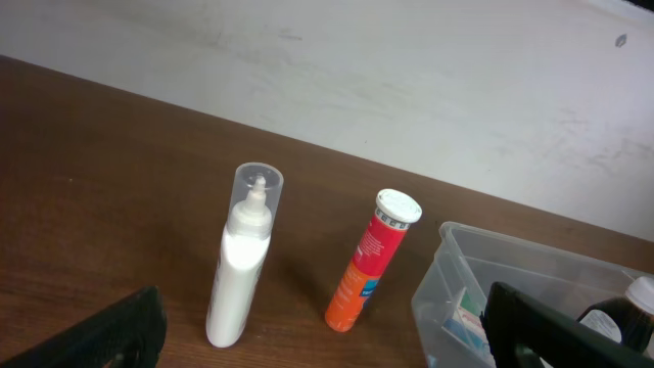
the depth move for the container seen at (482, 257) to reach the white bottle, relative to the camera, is closer
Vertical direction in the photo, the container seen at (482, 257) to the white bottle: up.
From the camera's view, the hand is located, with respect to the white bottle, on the right.
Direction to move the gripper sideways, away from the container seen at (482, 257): left.
